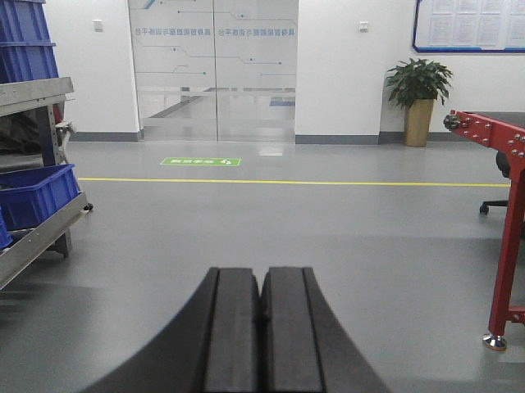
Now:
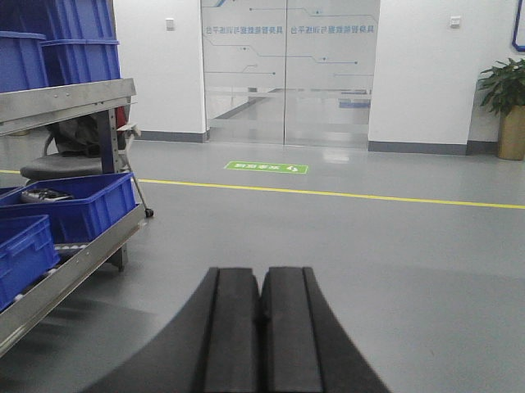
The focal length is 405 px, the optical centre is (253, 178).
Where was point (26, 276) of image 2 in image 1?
out of view
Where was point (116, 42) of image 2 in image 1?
[52, 44]
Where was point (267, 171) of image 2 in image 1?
[203, 165]
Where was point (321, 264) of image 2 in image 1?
[252, 238]
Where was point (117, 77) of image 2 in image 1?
[56, 76]
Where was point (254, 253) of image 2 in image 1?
[192, 235]
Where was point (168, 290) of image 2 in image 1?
[113, 270]
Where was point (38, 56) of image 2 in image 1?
out of view
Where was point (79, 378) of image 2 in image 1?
[37, 344]
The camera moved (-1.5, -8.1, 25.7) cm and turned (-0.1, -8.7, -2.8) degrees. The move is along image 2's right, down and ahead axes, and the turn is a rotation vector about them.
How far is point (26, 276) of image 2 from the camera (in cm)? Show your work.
In image 1: out of view, so can't triangulate
Estimated depth ≈ 116.5 cm
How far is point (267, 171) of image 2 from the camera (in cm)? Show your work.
In image 1: (203, 165)
Lens distortion: small
Corrected for the turn = (203, 165) rotated by (0.1, 8.7, 2.8) degrees = (265, 163)
Shift in y = 163 − 171 = -8 px, too small to triangulate
Estimated depth ≈ 381.1 cm
